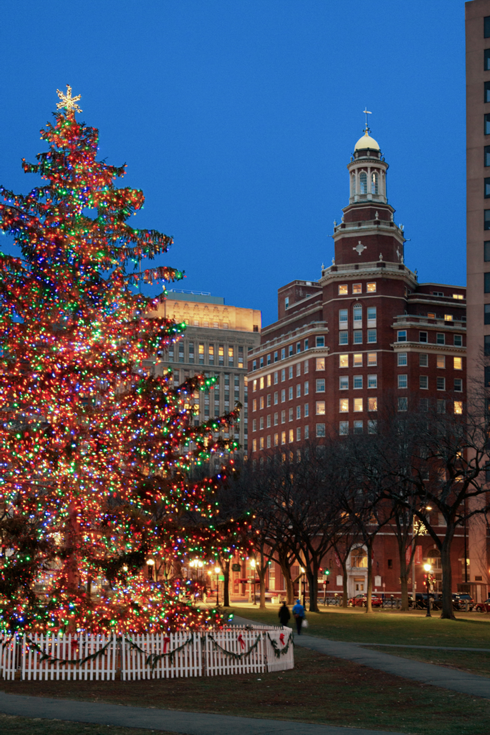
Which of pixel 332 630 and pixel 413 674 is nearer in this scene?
pixel 413 674

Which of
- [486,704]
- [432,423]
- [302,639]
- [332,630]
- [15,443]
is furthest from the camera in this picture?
[432,423]

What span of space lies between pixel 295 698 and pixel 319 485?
5032 cm

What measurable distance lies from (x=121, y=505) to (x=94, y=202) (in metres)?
8.57

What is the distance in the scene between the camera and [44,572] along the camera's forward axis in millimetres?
24047

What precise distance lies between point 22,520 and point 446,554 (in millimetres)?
40521

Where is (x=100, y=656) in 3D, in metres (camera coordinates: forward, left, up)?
(22.77, 3.59, -7.15)

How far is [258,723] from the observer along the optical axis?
15477 mm

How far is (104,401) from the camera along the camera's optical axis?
25.0 meters

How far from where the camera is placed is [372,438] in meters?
69.9

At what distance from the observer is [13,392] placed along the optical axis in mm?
22750

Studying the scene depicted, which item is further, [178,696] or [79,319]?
[79,319]

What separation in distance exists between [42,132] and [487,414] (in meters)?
38.4

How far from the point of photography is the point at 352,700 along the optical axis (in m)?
19.6

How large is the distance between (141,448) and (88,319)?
12.3ft

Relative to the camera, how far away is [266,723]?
15453 mm

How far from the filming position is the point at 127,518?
912 inches

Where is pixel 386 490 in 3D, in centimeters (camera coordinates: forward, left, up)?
(5944, -917, -795)

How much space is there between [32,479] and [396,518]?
2082 inches

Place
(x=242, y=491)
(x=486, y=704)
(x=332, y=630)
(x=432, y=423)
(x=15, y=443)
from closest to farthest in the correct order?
(x=486, y=704)
(x=15, y=443)
(x=332, y=630)
(x=432, y=423)
(x=242, y=491)

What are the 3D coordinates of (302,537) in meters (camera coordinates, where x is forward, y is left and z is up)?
(68.50, -4.28, -12.63)

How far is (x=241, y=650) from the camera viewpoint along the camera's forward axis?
25.0 m

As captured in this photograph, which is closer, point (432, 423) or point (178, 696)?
point (178, 696)
